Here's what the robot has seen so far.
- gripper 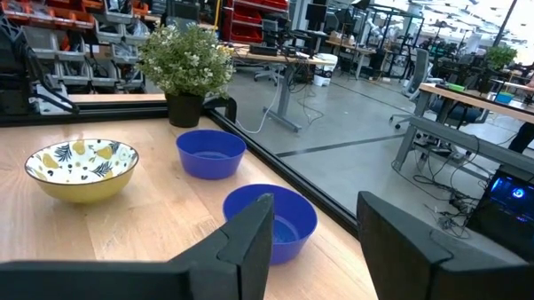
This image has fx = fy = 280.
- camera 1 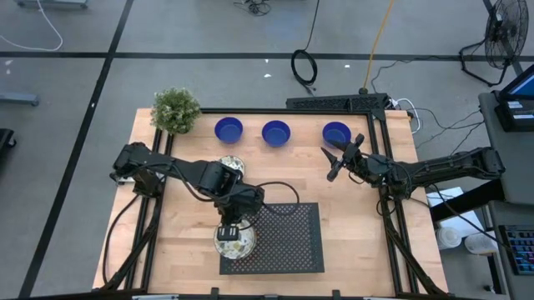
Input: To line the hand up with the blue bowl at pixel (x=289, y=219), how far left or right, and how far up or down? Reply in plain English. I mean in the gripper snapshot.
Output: 0.6cm left and 17.5cm down in the end effector's frame.
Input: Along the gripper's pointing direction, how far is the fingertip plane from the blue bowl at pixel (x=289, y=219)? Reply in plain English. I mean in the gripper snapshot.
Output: That'd be 25.1cm.
